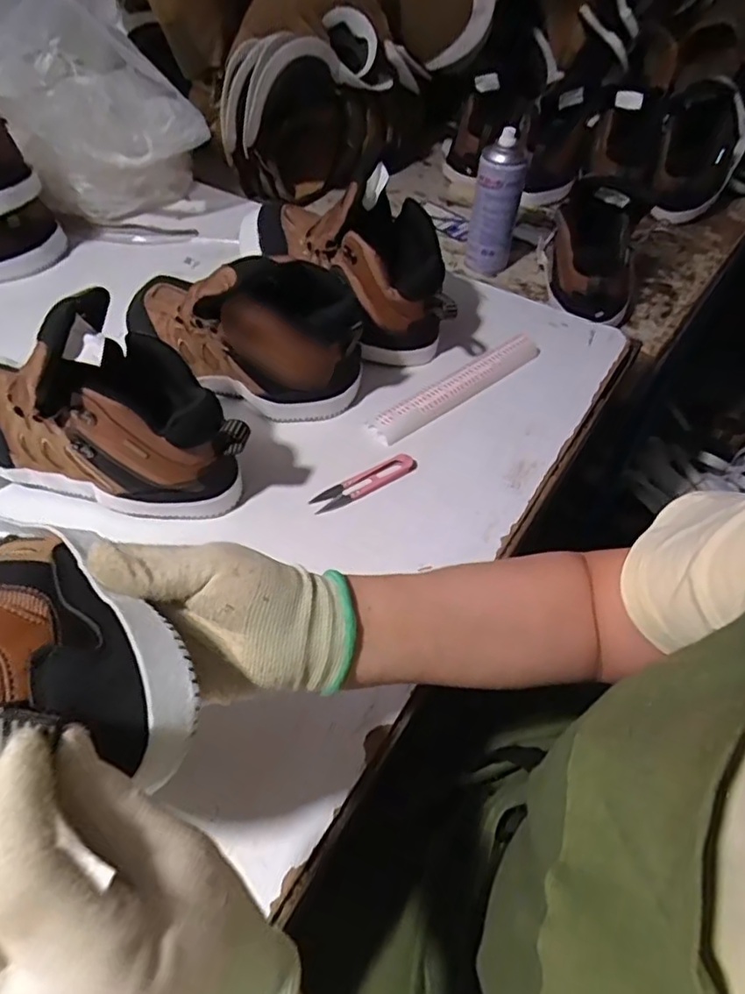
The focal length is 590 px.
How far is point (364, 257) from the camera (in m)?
0.585
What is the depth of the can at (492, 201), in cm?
83.4
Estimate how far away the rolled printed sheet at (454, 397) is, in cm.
61.3
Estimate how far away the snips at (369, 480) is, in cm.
53.8
